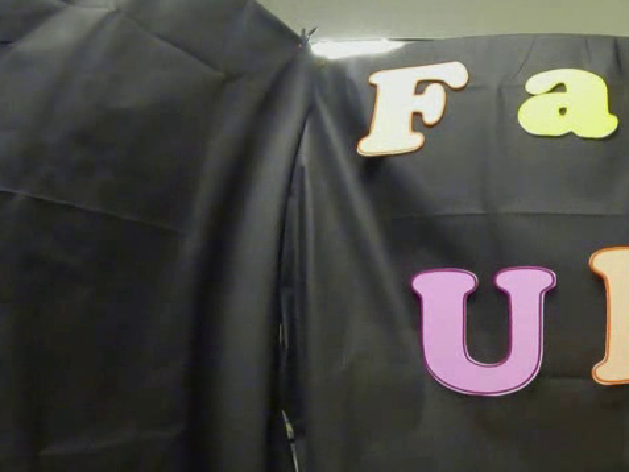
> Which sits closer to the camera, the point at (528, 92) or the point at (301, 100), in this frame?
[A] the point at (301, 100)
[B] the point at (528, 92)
[B] the point at (528, 92)
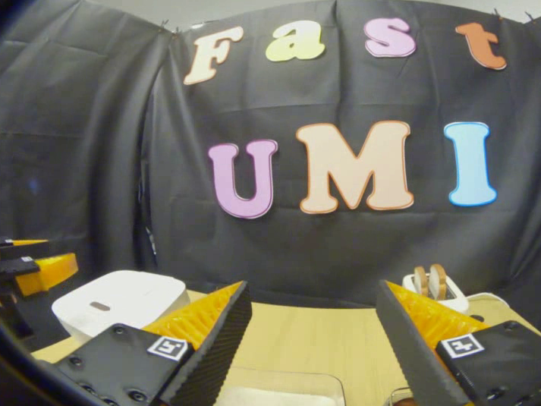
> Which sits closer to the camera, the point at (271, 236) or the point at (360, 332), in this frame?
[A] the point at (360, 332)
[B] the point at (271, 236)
[A] the point at (360, 332)
